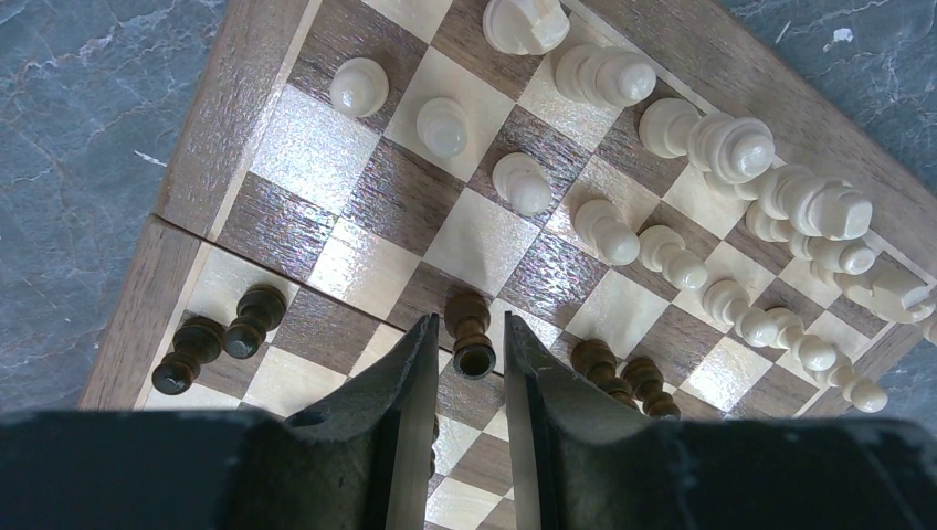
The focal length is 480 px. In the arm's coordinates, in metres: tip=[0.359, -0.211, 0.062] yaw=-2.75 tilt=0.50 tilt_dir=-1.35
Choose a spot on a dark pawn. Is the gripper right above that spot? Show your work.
Dark pawn: at (262, 306)
Where the gripper would land: (468, 314)
Gap right in the picture ≈ -0.067 m
Gap up in the picture ≈ 0.002 m
Picture right, in the arm's axes = (cos(yaw), sin(yaw)) = (cos(-2.75), sin(-2.75)) = (-0.924, -0.382)
Picture up, in the arm's axes = (-sin(yaw), cos(yaw)) = (0.382, -0.924)
Move = gap right × picture right + gap up × picture up = -0.067 × (-0.924, -0.382) + 0.002 × (0.382, -0.924) = (0.063, 0.024) m
Target = tip + move = (0.359, -0.211) + (0.063, 0.024) = (0.422, -0.187) m
Length of the move = √(0.063² + 0.024²) = 0.067 m
Lined up (within 0.02 m)? 0.067 ≥ 0.02, so no
